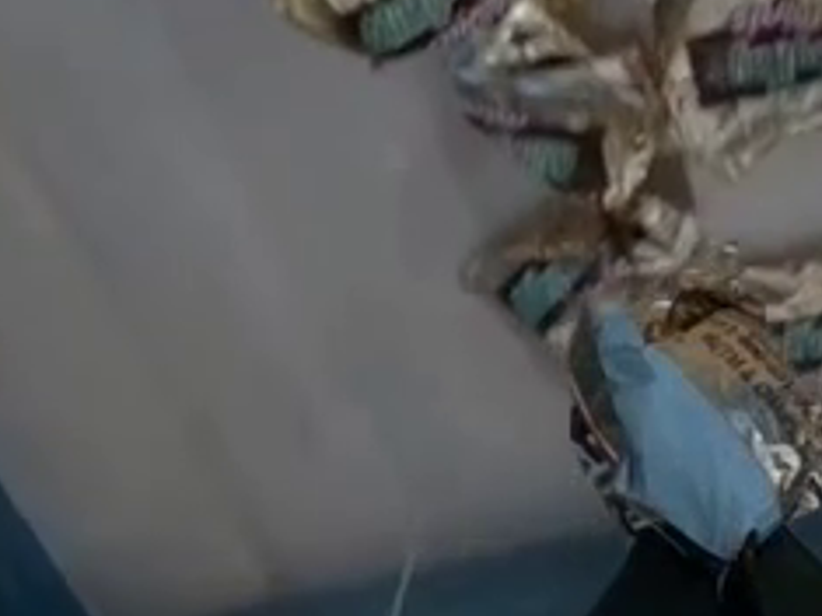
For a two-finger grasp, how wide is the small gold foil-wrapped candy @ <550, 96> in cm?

Maybe 2.5 centimeters.

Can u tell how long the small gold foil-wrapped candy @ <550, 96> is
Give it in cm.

I make the small gold foil-wrapped candy @ <550, 96> about 4.0 centimeters.

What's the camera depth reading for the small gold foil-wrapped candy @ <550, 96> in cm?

21.0 centimeters or so.

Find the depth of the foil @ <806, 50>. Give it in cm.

20.5 centimeters.

